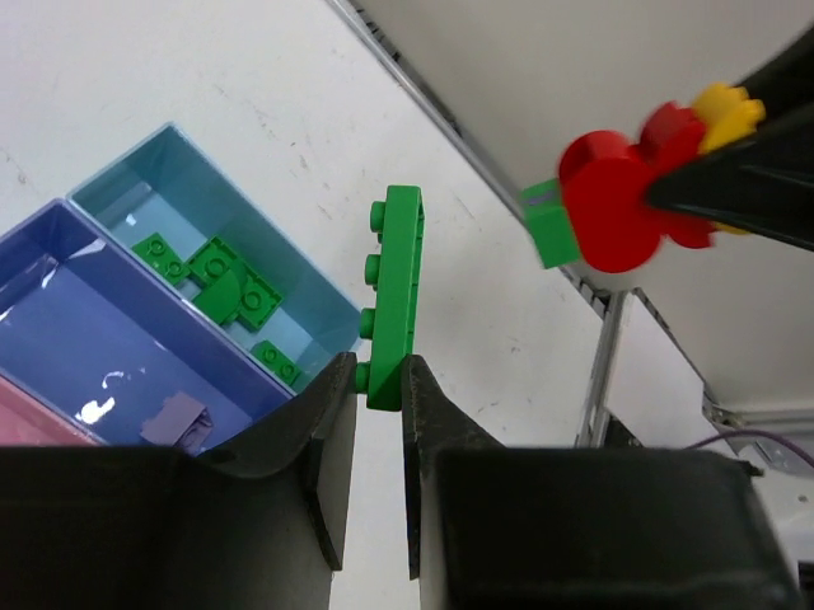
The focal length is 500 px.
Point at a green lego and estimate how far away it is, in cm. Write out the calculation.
Position in the image: (397, 219)
Edge pixels: (380, 410), (399, 185)
Apparent span = √((399 − 380)² + (410 − 185)²) = 226 px
Real span ≈ 6.4 cm
Depth = focal length × real span ÷ apparent span = 500 × 6.4 ÷ 226 = 14.2 cm
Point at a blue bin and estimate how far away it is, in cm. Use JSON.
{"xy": [99, 342], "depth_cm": 28.7}
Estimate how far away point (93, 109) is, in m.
0.319
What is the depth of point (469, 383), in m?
0.472
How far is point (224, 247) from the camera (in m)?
0.335
